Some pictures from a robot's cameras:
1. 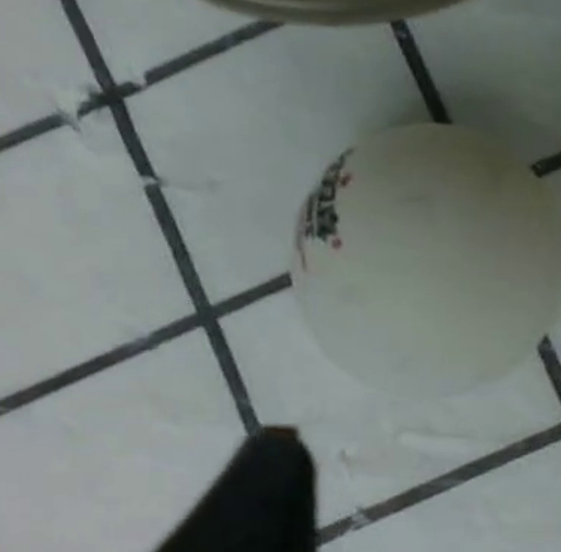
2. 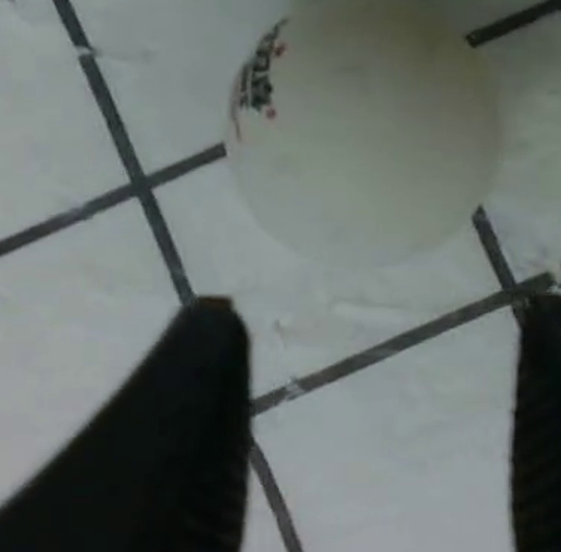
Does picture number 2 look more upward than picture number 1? No.
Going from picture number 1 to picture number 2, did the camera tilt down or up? Down.
